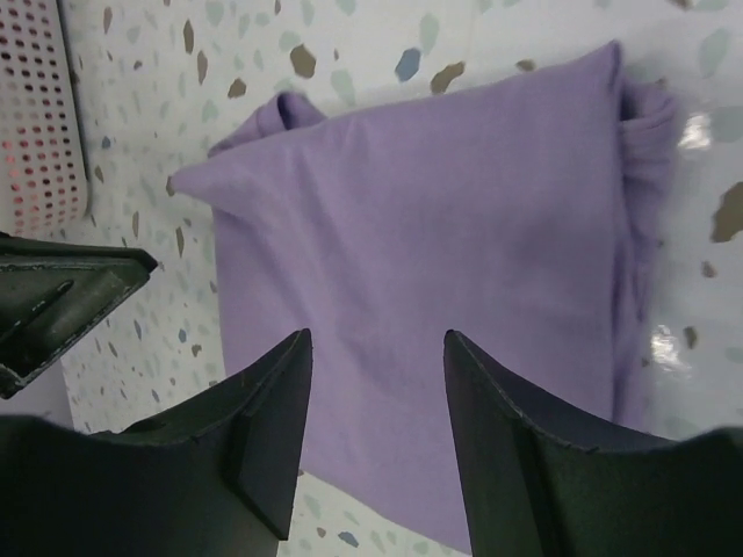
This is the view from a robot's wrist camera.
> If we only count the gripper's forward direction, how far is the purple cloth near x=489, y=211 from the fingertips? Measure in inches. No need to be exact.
It's 2 inches.
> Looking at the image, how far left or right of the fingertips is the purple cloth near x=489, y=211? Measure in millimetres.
45 millimetres right, roughly.
